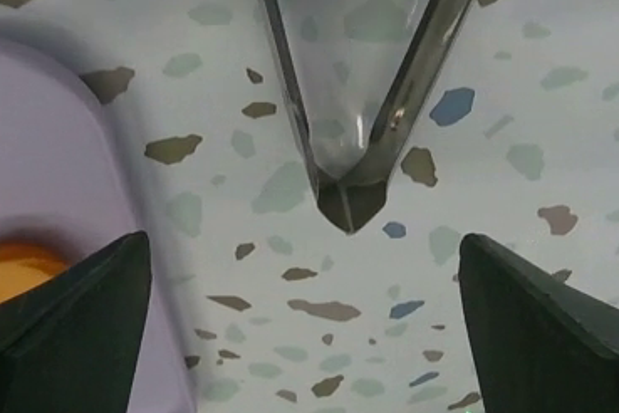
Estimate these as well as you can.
[request] Sliding the orange fish cookie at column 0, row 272 straight sideways out of the frame, which way is the shorter trip, right or left?
[reply] left
[request] If the image were rotated a full 360 degrees, which side would the orange fish cookie be on, right or left?
[reply] left
